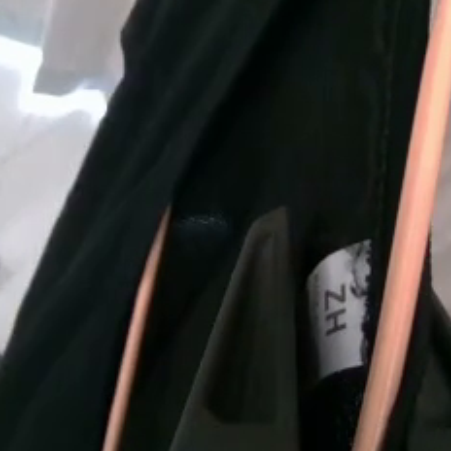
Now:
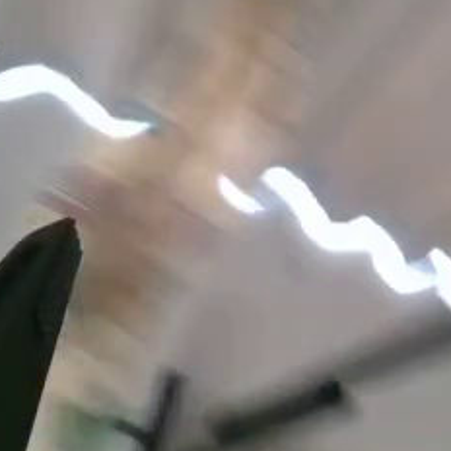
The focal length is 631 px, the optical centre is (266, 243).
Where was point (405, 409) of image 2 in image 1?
out of view
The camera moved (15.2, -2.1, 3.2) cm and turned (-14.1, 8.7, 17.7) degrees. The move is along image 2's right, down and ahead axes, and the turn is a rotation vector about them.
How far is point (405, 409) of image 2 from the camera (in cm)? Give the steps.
In image 1: out of view, so can't triangulate
Depth ≈ 142.8 cm
